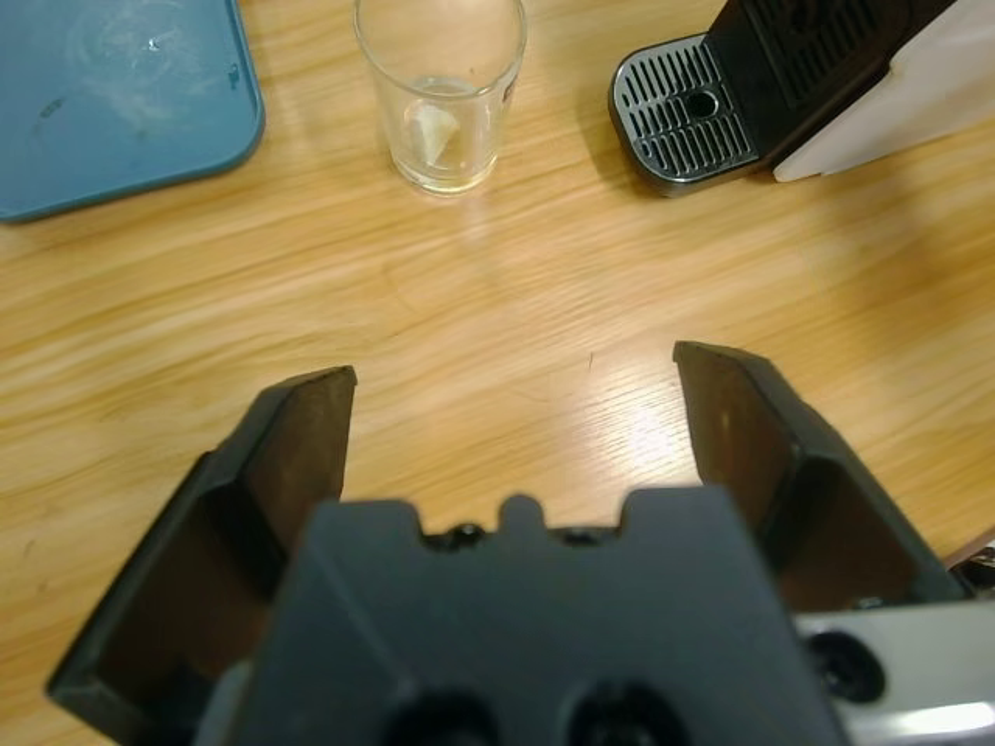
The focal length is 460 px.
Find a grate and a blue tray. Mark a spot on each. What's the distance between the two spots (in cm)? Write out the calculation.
Grate: pixel (681, 123), depth ≈ 26.7 cm
Blue tray: pixel (129, 97), depth ≈ 24.9 cm
Offset in the image plane ≈ 31.1 cm
Depth offset = 26.7 - 24.9 = 1.8 cm
Distance = √(offset in the image plane² + depth offset²) = √(31.1² + 1.8²) = 31.2 cm
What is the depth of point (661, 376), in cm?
28.2
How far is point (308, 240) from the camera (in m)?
0.260
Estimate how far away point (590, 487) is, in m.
0.272
